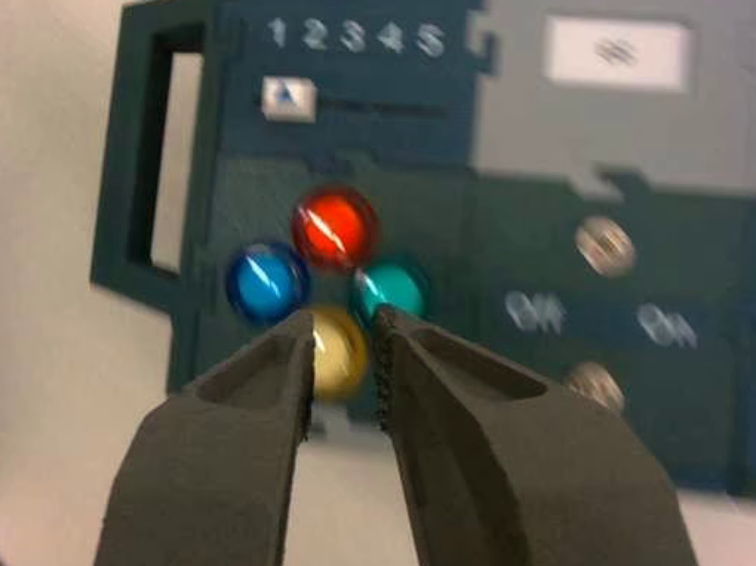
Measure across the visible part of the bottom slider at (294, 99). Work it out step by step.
Real span ≈ 2.0 cm
Endpoints: (261, 97), (314, 101)
Span in pixels = √((314 - 261)² + (101 - 97)²) = 53 px
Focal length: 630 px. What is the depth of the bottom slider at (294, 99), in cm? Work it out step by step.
Distance = focal length × real span / span in pixels = 630 × 2.0 / 53 = 23.8 cm
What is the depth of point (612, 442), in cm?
7.7
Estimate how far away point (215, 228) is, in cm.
25.0
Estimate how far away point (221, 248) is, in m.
0.249
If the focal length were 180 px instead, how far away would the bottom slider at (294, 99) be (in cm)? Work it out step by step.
Distance = focal length × real span / span in pixels = 180 × 2.0 / 53 = 6.8 cm
